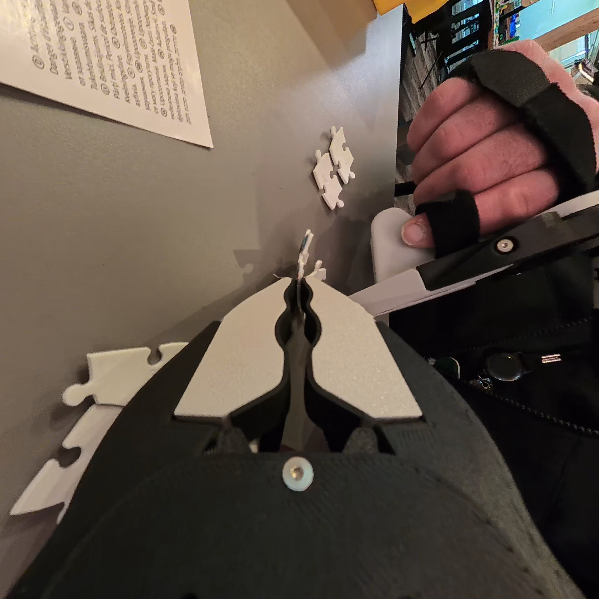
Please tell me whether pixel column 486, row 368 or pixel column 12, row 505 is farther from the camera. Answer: pixel column 486, row 368
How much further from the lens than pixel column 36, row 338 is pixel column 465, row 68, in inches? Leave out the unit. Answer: 2.3
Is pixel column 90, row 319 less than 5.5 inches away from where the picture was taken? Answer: Yes.
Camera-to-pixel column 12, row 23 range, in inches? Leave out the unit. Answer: 2.6
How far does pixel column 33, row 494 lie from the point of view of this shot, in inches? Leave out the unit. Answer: 2.8
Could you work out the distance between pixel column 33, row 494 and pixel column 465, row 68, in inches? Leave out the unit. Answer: 9.6
